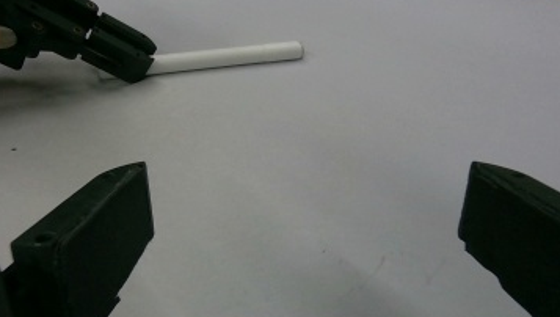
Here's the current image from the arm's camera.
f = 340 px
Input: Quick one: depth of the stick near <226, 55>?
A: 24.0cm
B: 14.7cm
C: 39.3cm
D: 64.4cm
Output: A
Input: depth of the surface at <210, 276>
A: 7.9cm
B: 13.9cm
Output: B
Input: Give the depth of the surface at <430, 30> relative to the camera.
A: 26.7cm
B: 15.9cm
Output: A
